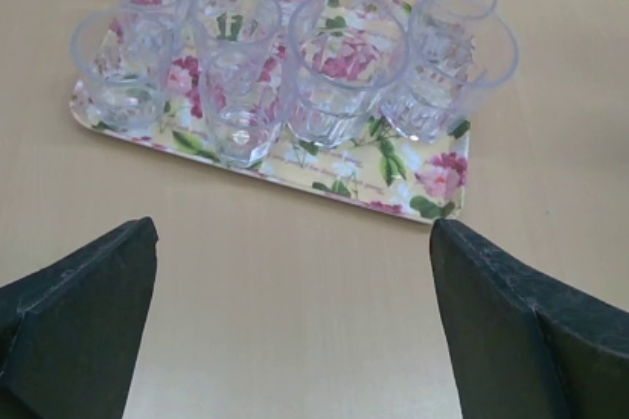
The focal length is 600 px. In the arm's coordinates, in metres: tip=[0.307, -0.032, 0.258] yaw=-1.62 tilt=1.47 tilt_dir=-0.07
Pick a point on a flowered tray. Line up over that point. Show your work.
Flowered tray: pixel (389, 174)
Spot straight below the gripper: (229, 416)
Gap right in the image ≈ 0.108 m
Gap up in the image ≈ 0.175 m
Image right, in the arm's axes = (cos(yaw), sin(yaw)) = (cos(-1.62), sin(-1.62)) = (-0.049, -0.999)
Image up, in the arm's axes = (-sin(yaw), cos(yaw)) = (0.999, -0.049)
Move = gap right · image right + gap up · image up = 0.108 · (-0.049, -0.999) + 0.175 · (0.999, -0.049) = (0.170, -0.116) m
Target = tip + move = (0.307, -0.032) + (0.170, -0.116) = (0.477, -0.148) m
Length of the move = √(0.170² + (-0.116)²) = 0.206 m
Already lined up (within 0.02 m)? 0.206 ≥ 0.02, so no
